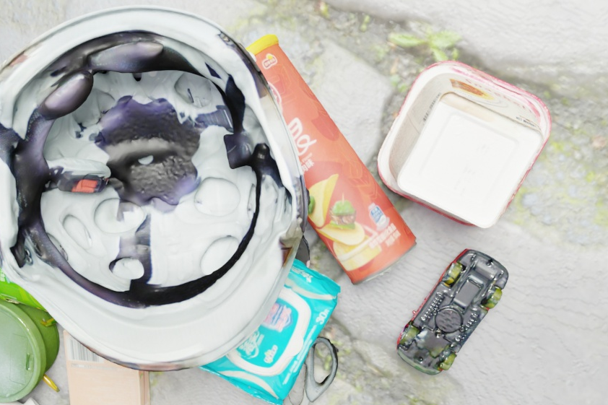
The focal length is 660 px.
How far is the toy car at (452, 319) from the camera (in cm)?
58.6
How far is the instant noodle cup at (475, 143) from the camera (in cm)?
51.0
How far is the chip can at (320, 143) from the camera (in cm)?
56.9
